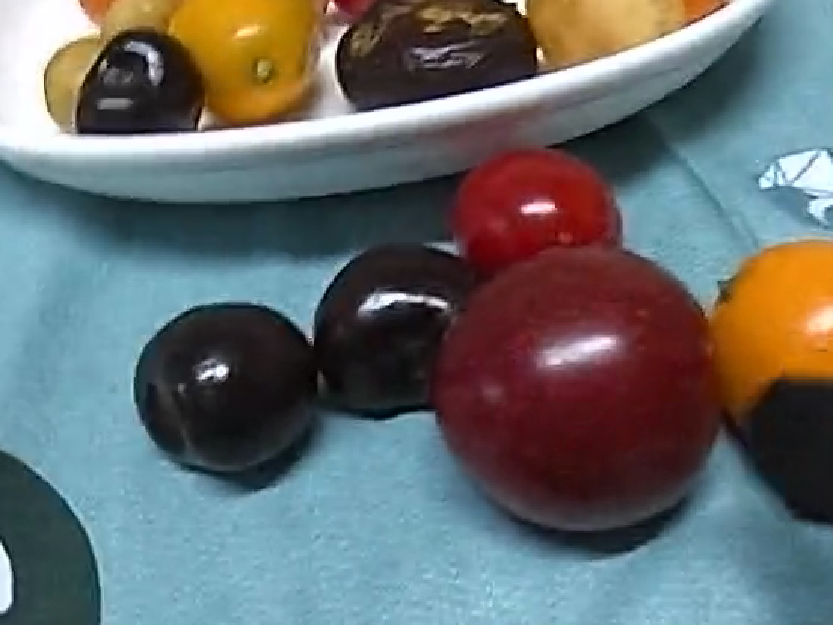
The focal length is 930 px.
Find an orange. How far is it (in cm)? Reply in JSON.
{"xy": [826, 331], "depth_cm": 13.0}
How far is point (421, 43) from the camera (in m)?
0.192
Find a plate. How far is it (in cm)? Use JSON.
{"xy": [713, 36], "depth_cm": 17.8}
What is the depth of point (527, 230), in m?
0.159
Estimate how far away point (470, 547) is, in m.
0.143
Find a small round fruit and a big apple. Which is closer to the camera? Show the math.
Small round fruit: pixel (534, 206), depth ≈ 15.9 cm
Big apple: pixel (577, 387), depth ≈ 12.2 cm
Comparison: 12.2 < 15.9
Answer: big apple
